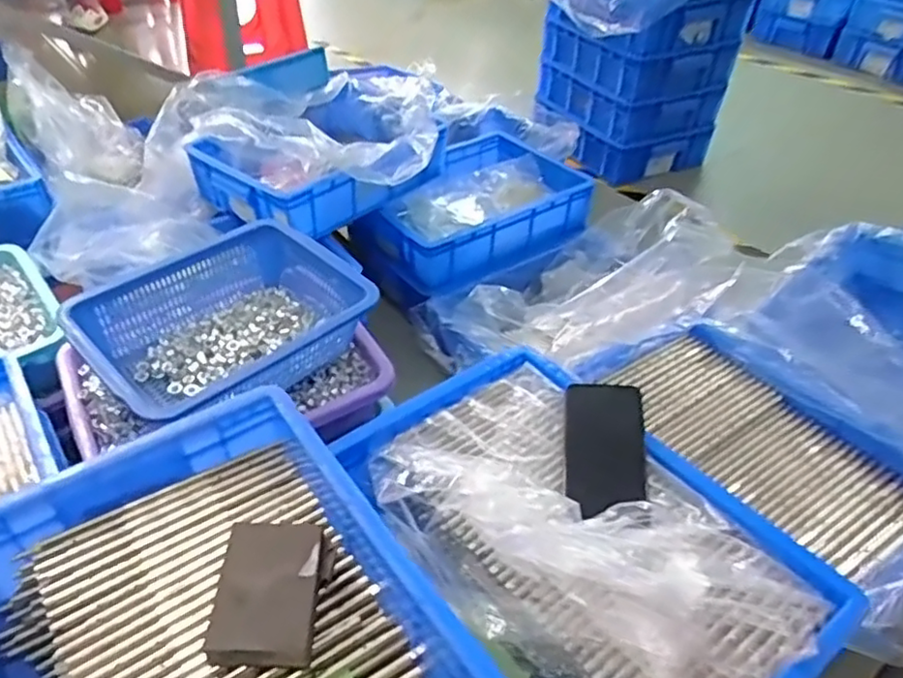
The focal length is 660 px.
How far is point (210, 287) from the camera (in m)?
0.733
